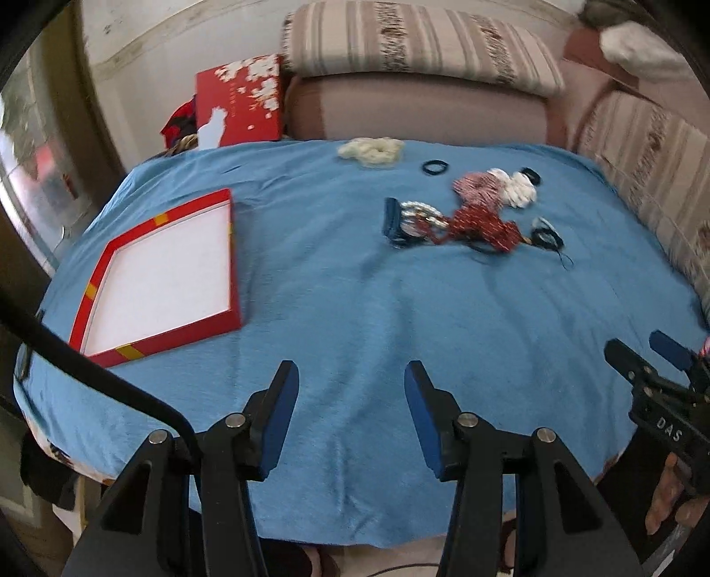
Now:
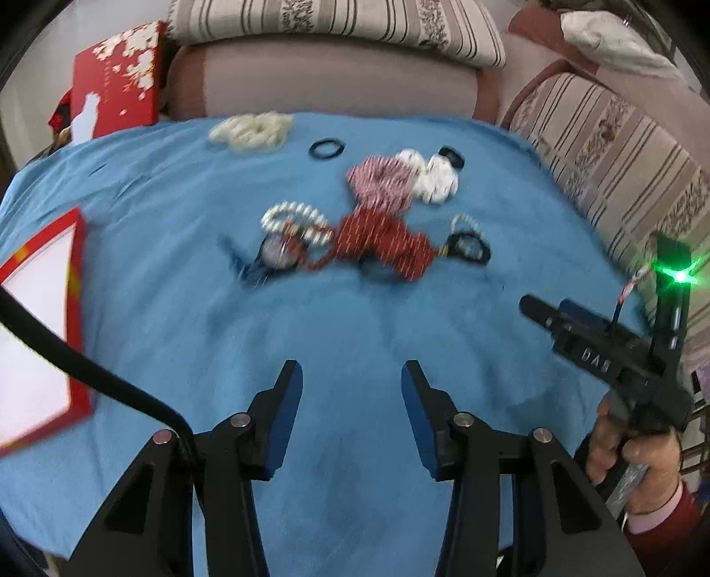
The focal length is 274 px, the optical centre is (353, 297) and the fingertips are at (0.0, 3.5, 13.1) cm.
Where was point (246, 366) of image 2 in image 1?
[390, 299]
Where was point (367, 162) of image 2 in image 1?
[467, 175]
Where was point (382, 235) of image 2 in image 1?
[484, 220]
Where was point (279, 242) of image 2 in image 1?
[412, 222]
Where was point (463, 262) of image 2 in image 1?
[542, 249]
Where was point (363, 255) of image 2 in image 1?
[471, 233]
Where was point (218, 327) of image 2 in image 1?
[368, 274]
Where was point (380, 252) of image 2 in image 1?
[483, 231]
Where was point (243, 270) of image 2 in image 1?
[387, 239]
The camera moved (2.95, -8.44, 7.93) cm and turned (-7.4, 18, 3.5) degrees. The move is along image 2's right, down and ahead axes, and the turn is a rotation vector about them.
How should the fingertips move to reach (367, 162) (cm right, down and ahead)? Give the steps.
Same point in image 1: (467, 175)
Lens distortion: too large to triangulate
Depth ≈ 29.8 cm
Right of the camera ≈ 1.7 cm
Down from the camera ≈ -16.1 cm
From the fingertips = (right, down, depth) − fingertips = (1.7, -16.1, 29.8) − (0.0, 3.5, 13.1) = (1.7, -19.6, 16.7) cm
Would the fingertips close on that exact spot? no
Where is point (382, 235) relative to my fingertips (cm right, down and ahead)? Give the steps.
Same point in image 1: (484, 220)
Lens distortion: too large to triangulate
Depth ≈ 23.5 cm
Right of the camera = (x − centre x) × depth ÷ focal length = (382 − 353) × 23.5 ÷ 274 = 2.5 cm
Down from the camera = (y − centre y) × depth ÷ focal length = (235 − 297) × 23.5 ÷ 274 = -5.3 cm
From the fingertips = (right, down, depth) − fingertips = (2.5, -5.3, 23.5) − (0.0, 3.5, 13.1) = (2.5, -8.8, 10.4) cm
Would the fingertips close on that exact spot? no
